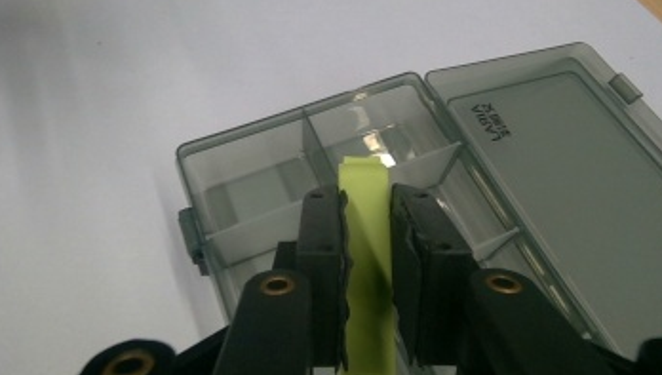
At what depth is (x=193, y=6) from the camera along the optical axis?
0.294 m

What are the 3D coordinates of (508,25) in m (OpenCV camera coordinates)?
(0.128, -0.117, 0.299)

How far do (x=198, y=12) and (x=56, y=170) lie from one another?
143 mm

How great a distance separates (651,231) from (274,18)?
0.871 ft

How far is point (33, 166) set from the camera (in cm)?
23.2

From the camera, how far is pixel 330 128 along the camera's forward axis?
0.749 ft

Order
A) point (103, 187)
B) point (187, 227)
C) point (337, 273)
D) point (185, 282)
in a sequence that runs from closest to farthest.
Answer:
point (337, 273) < point (187, 227) < point (185, 282) < point (103, 187)

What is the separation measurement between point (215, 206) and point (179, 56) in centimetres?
11.5

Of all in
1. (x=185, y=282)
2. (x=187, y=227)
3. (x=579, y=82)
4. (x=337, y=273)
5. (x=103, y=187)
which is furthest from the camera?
(x=579, y=82)

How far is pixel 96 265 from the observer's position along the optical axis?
0.207 metres

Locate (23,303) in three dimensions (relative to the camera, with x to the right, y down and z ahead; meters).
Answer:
(-0.149, 0.057, 0.198)

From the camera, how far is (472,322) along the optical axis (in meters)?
0.065

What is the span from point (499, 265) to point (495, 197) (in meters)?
0.035

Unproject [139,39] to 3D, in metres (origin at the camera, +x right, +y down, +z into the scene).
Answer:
(-0.129, -0.100, 0.279)

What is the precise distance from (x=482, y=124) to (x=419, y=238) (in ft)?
0.595

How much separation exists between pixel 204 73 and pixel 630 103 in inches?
10.63

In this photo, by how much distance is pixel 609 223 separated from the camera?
0.223 meters

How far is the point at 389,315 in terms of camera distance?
8.6 cm

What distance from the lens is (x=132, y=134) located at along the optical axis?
244 mm

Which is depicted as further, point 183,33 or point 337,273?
point 183,33

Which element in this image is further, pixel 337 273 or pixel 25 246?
pixel 25 246

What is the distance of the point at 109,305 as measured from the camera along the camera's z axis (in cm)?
19.9
